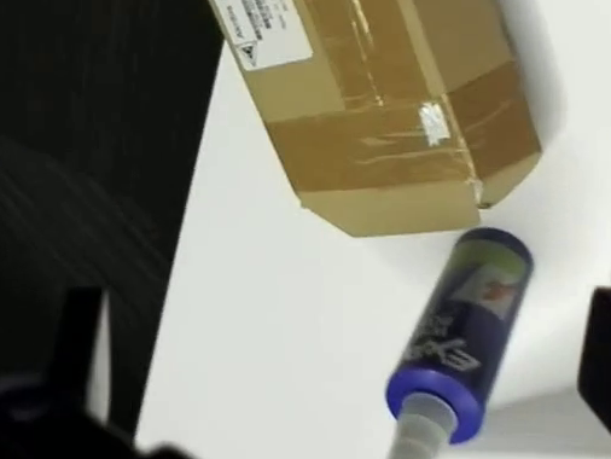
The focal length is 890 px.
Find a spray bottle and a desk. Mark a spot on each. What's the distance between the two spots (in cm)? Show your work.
Spray bottle: pixel (465, 331), depth ≈ 48.5 cm
Desk: pixel (242, 362), depth ≈ 73.6 cm
Difference in the image plane ≈ 11.9 cm
Depth difference = 73.6 - 48.5 = 25.1 cm
Straight-line distance = √(difference in the image plane² + depth difference²) = √(11.9² + 25.1²) = 27.8 cm
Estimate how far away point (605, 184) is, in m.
0.507
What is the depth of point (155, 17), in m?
1.543
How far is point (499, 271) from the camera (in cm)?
53.0
